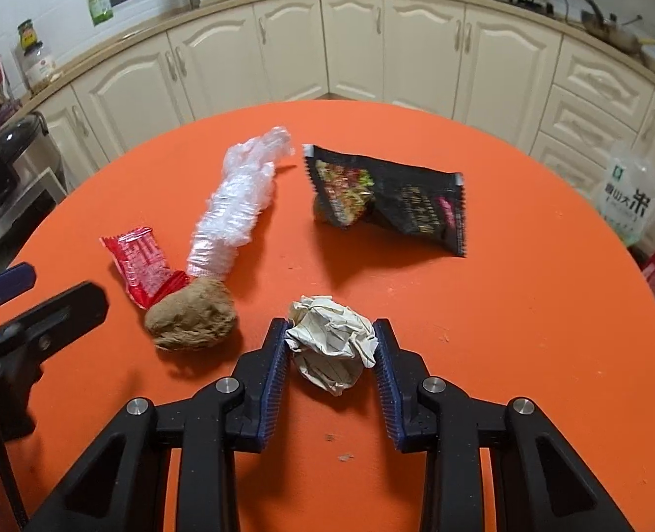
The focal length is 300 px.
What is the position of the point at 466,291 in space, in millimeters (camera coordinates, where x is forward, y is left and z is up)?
(140, -69, -13)

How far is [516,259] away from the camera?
0.482 ft

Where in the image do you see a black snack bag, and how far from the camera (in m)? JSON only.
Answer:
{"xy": [390, 197], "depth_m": 0.149}

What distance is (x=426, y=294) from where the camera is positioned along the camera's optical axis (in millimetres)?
141

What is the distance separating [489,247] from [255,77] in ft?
4.924

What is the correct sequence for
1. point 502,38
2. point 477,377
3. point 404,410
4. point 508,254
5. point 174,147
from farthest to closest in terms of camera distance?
point 502,38 > point 174,147 > point 508,254 > point 477,377 > point 404,410

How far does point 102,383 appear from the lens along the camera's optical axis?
0.121 metres

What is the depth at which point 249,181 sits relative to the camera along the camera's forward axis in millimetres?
167

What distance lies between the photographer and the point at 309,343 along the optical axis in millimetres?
113

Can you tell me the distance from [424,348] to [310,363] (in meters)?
0.050

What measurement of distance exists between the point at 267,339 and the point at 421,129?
8.35 inches

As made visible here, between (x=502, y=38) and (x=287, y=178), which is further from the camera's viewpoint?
(x=502, y=38)

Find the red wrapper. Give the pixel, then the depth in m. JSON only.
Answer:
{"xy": [142, 265], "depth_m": 0.148}

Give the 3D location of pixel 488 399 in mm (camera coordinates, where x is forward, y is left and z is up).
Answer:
(108, -69, -58)

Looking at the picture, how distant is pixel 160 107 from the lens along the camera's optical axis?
3.294 feet

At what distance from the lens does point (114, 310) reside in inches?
5.81

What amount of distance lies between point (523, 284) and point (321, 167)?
124 mm

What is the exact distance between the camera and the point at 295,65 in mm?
1368

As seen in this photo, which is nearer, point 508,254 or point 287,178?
point 508,254
